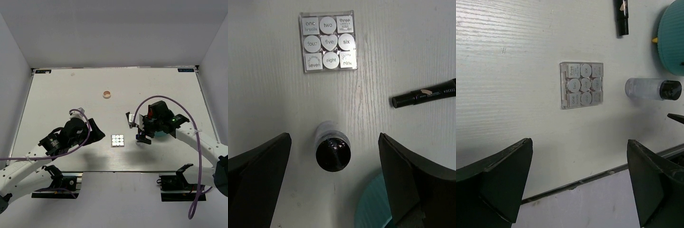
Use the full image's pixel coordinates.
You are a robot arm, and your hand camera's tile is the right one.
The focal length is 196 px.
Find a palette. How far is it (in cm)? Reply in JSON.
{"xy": [581, 84], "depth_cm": 28.8}
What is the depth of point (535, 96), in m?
0.261
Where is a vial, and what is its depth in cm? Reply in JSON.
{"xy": [649, 88], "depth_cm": 31.2}
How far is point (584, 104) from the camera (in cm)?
29.9
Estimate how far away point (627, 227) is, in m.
0.434
